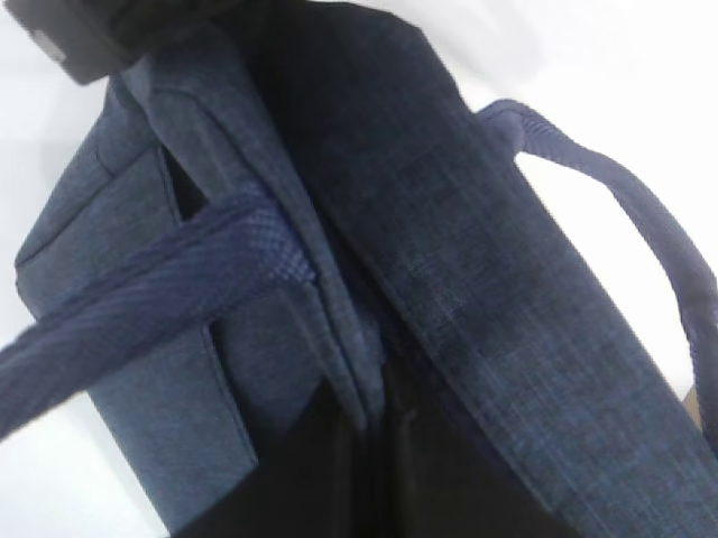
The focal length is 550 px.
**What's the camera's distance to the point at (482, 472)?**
The point at (482, 472) is at a depth of 0.077 meters.

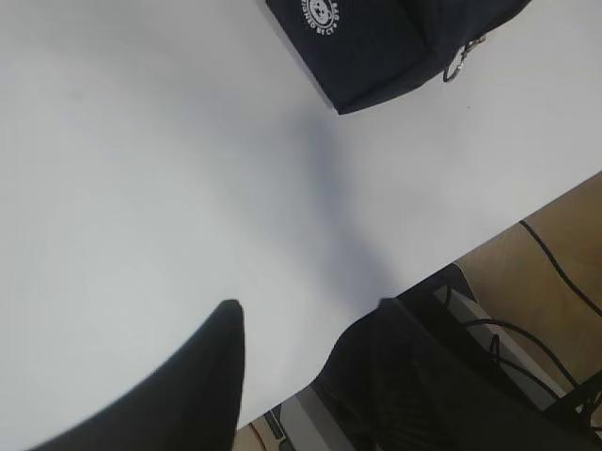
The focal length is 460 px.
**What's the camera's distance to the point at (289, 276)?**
The point at (289, 276) is at a depth of 0.412 meters.

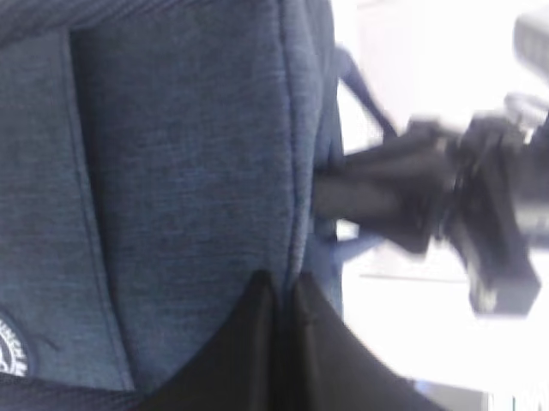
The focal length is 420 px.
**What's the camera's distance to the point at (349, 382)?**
The point at (349, 382) is at a depth of 0.069 meters.

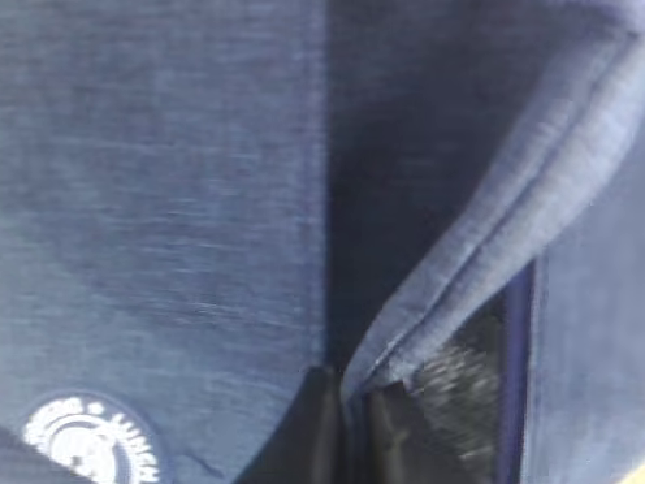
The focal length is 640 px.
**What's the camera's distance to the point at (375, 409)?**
The point at (375, 409) is at a depth of 0.100 meters.

